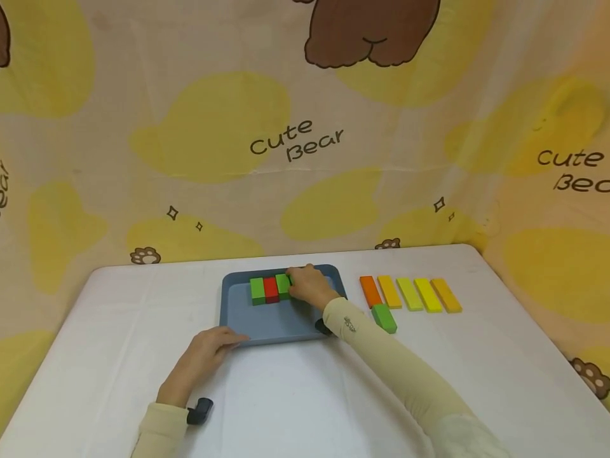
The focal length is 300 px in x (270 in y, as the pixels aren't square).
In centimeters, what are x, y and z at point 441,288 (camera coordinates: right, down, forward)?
(31.4, 15.1, 71.7)

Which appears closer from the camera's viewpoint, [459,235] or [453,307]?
[453,307]

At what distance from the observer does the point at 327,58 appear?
0.491 metres

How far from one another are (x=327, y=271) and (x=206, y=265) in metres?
0.312

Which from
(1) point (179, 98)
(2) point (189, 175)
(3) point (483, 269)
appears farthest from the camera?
(3) point (483, 269)

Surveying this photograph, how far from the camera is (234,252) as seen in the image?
76.6 cm

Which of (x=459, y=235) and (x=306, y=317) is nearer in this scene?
(x=306, y=317)

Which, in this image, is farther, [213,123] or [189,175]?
[189,175]

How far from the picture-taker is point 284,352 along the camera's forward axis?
1.941ft

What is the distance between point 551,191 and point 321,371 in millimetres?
569

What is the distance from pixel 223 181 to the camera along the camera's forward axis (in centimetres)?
62.5

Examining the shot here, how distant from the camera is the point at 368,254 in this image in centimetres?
82.0

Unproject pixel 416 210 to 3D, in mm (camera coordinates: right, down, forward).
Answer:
(274, -50, 763)

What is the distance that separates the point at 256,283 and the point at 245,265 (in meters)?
0.069

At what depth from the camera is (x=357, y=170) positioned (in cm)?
65.8

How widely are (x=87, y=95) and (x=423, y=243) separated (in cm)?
81.8

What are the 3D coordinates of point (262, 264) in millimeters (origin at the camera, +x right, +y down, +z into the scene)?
(-107, 96, 736)

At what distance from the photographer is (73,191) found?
22.41 inches

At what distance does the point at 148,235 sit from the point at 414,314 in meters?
0.642

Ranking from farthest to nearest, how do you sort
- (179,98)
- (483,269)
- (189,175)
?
(483,269) → (189,175) → (179,98)

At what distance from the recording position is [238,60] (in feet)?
1.553

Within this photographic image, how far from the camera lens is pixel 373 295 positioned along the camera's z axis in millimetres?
697

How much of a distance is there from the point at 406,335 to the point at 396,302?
8.1cm
